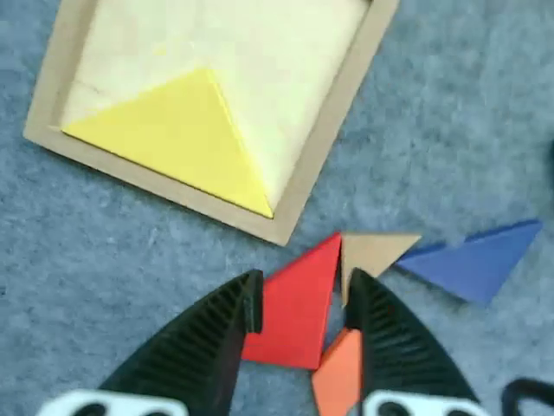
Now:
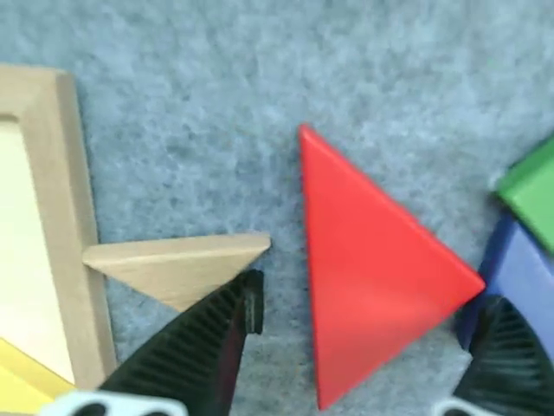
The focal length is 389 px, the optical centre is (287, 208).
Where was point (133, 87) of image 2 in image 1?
out of view
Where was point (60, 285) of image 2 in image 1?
[326, 101]
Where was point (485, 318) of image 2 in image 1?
on the gripper
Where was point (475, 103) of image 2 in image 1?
out of view
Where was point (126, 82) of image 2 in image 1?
out of view
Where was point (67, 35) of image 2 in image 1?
out of view
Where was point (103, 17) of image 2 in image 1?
out of view
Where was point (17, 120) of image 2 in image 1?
out of view
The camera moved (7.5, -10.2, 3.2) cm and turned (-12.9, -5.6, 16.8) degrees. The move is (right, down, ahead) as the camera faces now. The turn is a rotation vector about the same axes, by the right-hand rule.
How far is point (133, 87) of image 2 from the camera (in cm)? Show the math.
In image 1: out of view, so can't triangulate
Estimated depth ≈ 9.3 cm
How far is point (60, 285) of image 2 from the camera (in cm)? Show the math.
In image 1: (326, 101)
Lens distortion: small
Without the rotation = (326, 101) rotated by (12.9, 5.6, -16.8) degrees = (320, -16)
Parallax in y = -16 − 285 = -301 px
Pixels from centre = -16 − 208 = -224 px
Depth = (focal length × move down − pixels from centre × move ahead) / parallax = (389 × (-10.2) − (-224) × 3.2) / (-301) = (-3967.8 − (-716.8)) / (-301) = -3251 / (-301) = 10.8 cm
